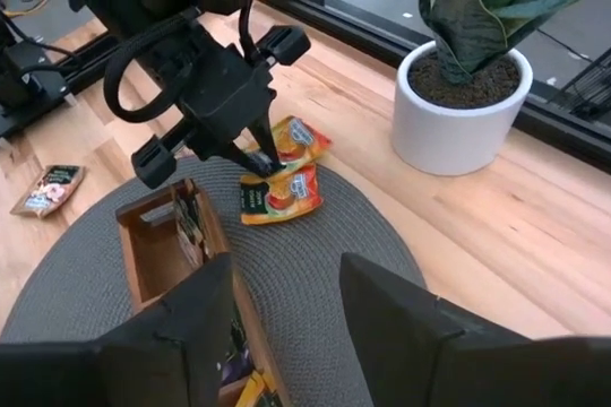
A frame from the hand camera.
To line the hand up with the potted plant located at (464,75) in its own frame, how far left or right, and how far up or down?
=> 14.6 centimetres to the right; 5.2 centimetres up
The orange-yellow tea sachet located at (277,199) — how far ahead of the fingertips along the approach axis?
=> 22.4 centimetres
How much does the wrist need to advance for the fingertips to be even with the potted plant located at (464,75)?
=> 19.6 centimetres
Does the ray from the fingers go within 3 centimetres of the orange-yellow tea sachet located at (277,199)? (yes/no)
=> no
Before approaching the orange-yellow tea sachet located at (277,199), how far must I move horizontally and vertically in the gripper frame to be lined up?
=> 0.9 centimetres to the right; 5.8 centimetres down
